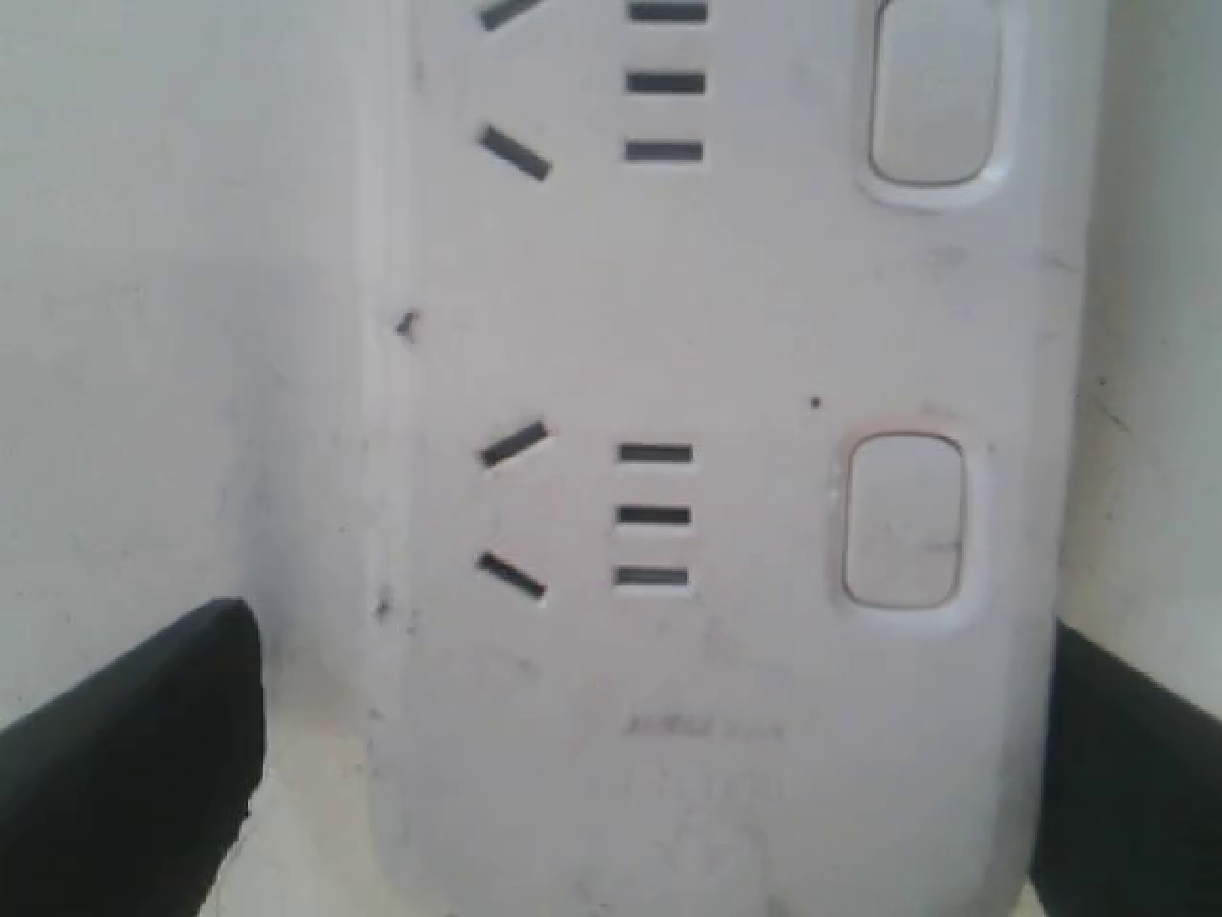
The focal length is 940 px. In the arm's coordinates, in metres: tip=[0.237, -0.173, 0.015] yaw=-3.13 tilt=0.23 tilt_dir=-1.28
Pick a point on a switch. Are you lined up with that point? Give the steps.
Switch: at (905, 476)
Going straight down, the gripper lands at: (620, 667)
Gap right in the image ≈ 0.027 m
Gap up in the image ≈ 0.030 m
Image right, in the arm's axes = (cos(yaw), sin(yaw)) = (cos(-3.13), sin(-3.13)) = (-1.000, -0.012)
Image up, in the arm's axes = (-sin(yaw), cos(yaw)) = (0.012, -1.000)
Move = gap right × image right + gap up × image up = 0.027 × (-1.000, -0.012) + 0.030 × (0.012, -1.000) = (-0.027, -0.030) m
Goal = tip + move = (0.237, -0.173) + (-0.027, -0.030) = (0.210, -0.203) m
Distance to move = √((-0.027)² + (-0.030)²) = 0.040 m
Lined up (within 0.02 m)? 0.040 ≥ 0.02, so no
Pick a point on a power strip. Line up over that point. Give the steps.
Power strip: at (722, 268)
Going straight down, the gripper lands at: (620, 667)
Gap right in the image ≈ 0.011 m
Gap up in the image ≈ 0.050 m
Image right, in the arm's axes = (cos(yaw), sin(yaw)) = (cos(-3.13), sin(-3.13)) = (-1.000, -0.012)
Image up, in the arm's axes = (-sin(yaw), cos(yaw)) = (0.012, -1.000)
Move = gap right × image right + gap up × image up = 0.011 × (-1.000, -0.012) + 0.050 × (0.012, -1.000) = (-0.010, -0.050) m
Goal = tip + move = (0.237, -0.173) + (-0.010, -0.050) = (0.227, -0.223) m
Distance to move = √((-0.010)² + (-0.050)²) = 0.051 m
Lined up already (within 0.02 m)? 0.051 ≥ 0.02, so no
